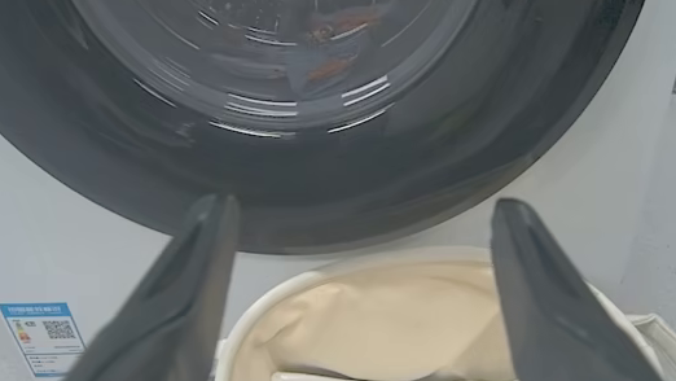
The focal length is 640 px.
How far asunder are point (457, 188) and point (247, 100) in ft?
0.593

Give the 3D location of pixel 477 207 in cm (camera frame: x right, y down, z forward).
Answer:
(12.0, 1.6, 54.2)

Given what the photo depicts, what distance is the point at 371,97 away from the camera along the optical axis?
497 millimetres

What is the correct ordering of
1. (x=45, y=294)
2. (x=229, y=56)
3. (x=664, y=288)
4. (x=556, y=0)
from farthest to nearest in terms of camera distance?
(x=664, y=288) > (x=45, y=294) > (x=229, y=56) > (x=556, y=0)

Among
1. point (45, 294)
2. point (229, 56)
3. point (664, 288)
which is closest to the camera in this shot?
point (229, 56)

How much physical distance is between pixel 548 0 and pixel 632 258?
549 millimetres

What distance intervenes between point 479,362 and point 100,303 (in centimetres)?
36.3

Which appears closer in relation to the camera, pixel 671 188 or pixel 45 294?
pixel 45 294

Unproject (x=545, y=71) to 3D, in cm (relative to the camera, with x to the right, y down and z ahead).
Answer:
(14.2, -8.1, 42.1)

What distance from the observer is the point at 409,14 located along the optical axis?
46.3 centimetres

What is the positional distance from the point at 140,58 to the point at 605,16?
1.108 feet

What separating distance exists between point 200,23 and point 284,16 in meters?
0.064

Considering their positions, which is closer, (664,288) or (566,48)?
(566,48)

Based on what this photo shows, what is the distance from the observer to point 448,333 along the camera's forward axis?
58.1 cm

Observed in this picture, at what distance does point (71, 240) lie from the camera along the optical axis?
0.579 meters

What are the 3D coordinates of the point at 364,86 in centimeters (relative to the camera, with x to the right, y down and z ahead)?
(2.1, -8.3, 50.3)

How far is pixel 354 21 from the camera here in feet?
1.563

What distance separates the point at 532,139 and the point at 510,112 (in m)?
0.027

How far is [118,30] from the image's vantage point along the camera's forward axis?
47.5 cm

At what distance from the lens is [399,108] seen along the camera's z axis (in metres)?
0.474

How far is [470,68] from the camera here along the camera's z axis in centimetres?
44.0

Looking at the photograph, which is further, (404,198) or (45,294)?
(45,294)

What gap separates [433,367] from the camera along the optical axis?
597mm
